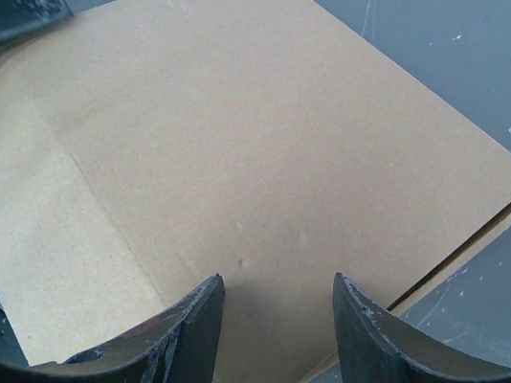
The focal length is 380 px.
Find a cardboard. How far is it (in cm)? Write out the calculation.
Location: (171, 143)
Endpoints: (25, 350), (361, 39)
Size in the image = sqrt((361 - 25)**2 + (350 - 39)**2) = 458 px
True size ~ 23.7 cm
Distance = focal length * true size / size in the image = 380 * 23.7 / 458 = 19.7 cm
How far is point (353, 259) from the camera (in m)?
0.165
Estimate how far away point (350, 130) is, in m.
0.194
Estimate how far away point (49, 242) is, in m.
0.171
